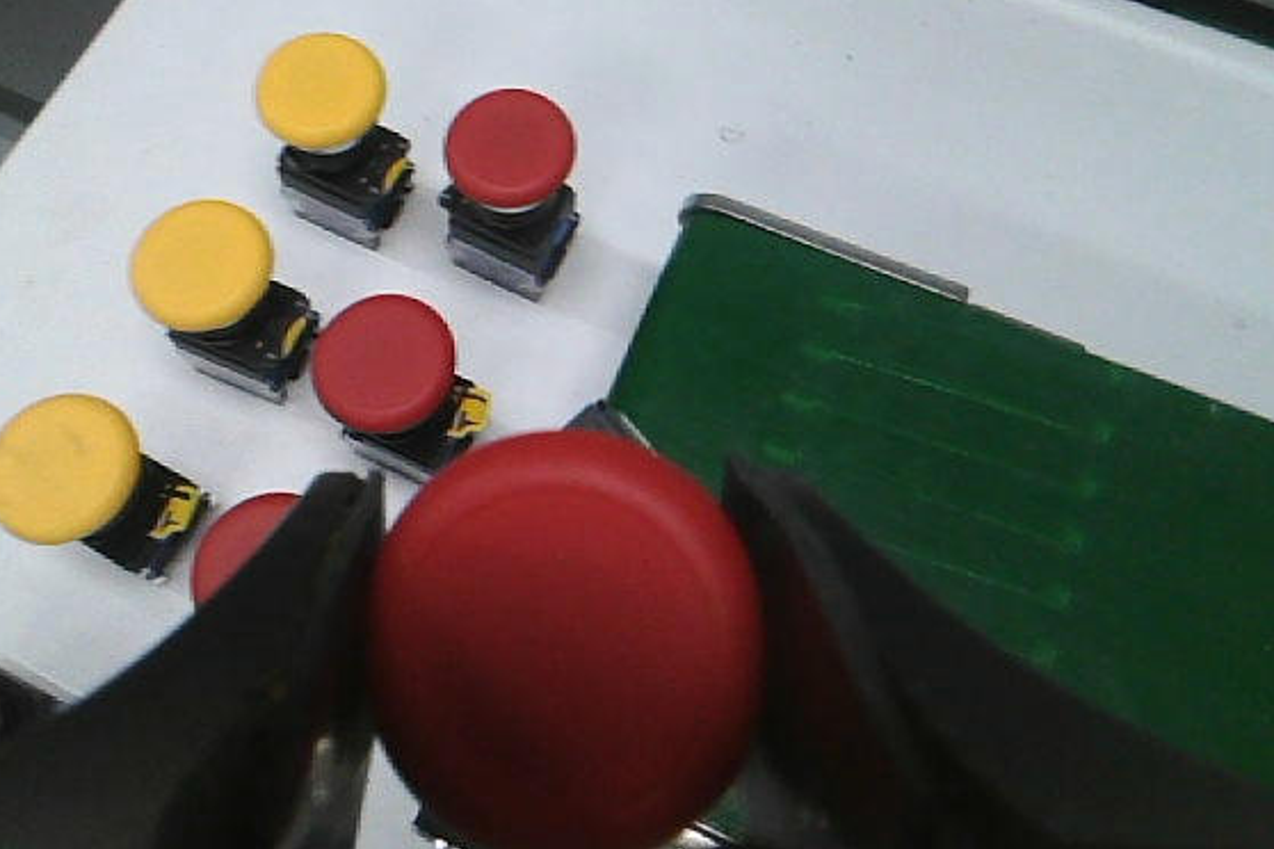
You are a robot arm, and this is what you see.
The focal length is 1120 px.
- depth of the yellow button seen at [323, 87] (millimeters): 324
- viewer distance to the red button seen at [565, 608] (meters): 0.100
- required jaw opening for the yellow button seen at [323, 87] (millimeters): 37
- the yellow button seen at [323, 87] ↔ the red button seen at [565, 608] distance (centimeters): 24.9
